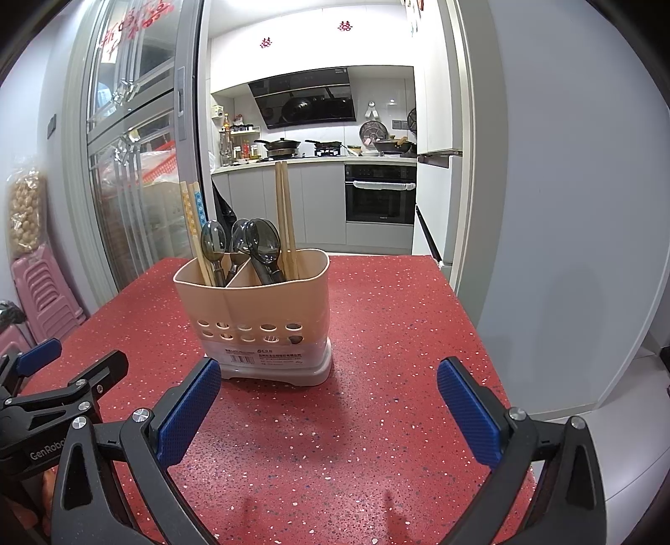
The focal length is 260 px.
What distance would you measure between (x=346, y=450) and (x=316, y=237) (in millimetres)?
2015

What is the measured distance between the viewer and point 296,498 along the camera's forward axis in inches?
6.30

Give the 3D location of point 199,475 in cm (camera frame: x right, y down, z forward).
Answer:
(-11.9, 17.4, 16.9)

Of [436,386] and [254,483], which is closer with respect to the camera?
[254,483]

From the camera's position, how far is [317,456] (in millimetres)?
198

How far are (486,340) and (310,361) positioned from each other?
46.6 cm

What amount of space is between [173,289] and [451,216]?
2.175ft

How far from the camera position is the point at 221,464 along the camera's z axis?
0.184m

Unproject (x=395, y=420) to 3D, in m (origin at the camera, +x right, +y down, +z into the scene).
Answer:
(0.067, 0.134, 0.229)

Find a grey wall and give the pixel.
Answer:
(565, 189)

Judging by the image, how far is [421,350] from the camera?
1.038 feet

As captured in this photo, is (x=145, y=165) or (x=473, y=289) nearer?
(x=473, y=289)

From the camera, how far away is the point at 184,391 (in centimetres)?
7.6

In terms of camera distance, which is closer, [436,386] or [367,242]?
[436,386]

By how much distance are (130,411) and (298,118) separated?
255.5cm

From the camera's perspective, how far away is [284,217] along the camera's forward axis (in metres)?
0.277

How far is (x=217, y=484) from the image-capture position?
16.4 centimetres

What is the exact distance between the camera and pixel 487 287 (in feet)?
1.506
